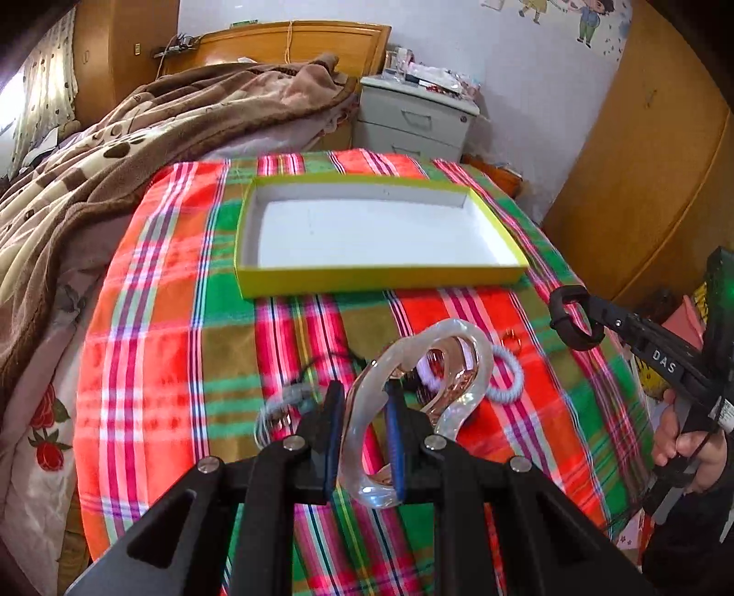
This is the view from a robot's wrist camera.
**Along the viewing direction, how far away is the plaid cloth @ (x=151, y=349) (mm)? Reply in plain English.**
From where the picture was taken, the plaid cloth @ (x=151, y=349) is about 170 mm away.

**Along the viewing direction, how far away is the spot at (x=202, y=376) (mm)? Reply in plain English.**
From where the picture was taken, the spot at (x=202, y=376) is about 170 mm away.

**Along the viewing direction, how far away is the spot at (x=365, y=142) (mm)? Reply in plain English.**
From where the picture was taken, the spot at (x=365, y=142) is about 868 mm away.

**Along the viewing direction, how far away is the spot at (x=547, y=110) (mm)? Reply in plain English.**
From where the picture was taken, the spot at (x=547, y=110) is about 848 mm away.

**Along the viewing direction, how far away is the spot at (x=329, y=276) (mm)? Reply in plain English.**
From where the picture was taken, the spot at (x=329, y=276) is about 210 mm away.

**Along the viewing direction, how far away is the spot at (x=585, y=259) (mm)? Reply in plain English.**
From where the picture was taken, the spot at (x=585, y=259) is about 923 mm away.

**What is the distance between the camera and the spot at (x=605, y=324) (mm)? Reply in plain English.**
The image puts the spot at (x=605, y=324) at a depth of 163 mm.

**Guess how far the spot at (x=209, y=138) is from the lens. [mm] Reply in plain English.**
The spot at (x=209, y=138) is at a depth of 411 mm.

